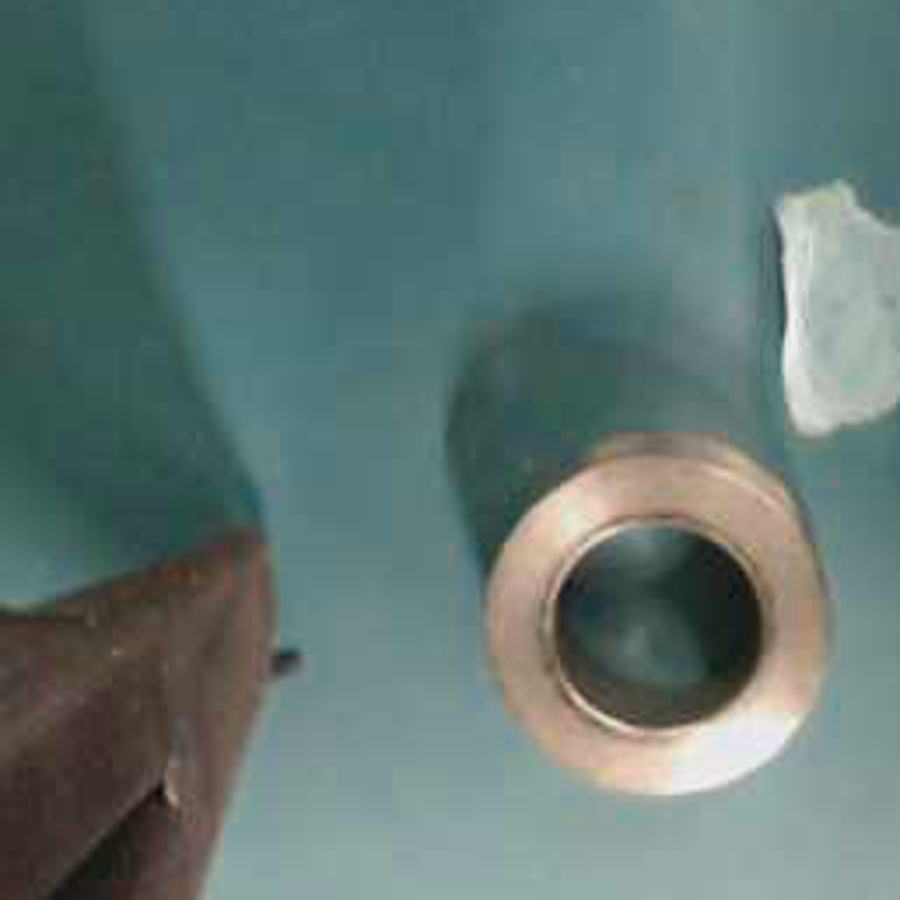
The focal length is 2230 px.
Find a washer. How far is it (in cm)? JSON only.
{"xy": [653, 618], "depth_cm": 17.8}
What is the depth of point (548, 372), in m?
0.175
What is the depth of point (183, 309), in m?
0.174
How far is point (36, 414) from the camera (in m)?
0.176
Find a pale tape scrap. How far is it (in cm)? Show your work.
Pixel: (859, 299)
Edges: (855, 190), (864, 424)
Apparent size = √((864 − 855)² + (424 − 190)²) = 234 px
True size ≈ 1.8 cm
Depth = focal length × true size ÷ apparent size = 2230 × 1.8 ÷ 234 = 17.2 cm
